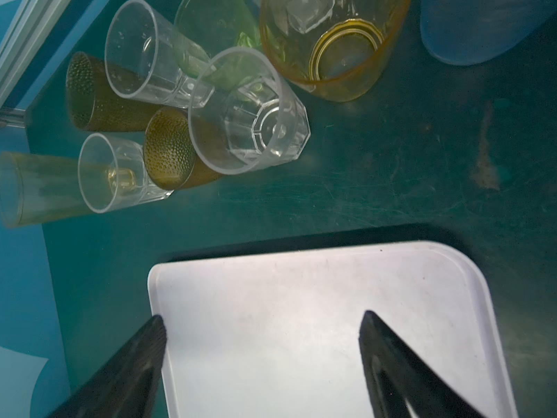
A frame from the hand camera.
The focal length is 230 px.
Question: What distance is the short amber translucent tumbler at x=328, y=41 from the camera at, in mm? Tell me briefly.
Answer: Estimated at 214 mm.

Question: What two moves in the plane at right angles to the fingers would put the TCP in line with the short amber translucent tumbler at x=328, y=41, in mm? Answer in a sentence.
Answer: Slide 68 mm to the right and 106 mm up.

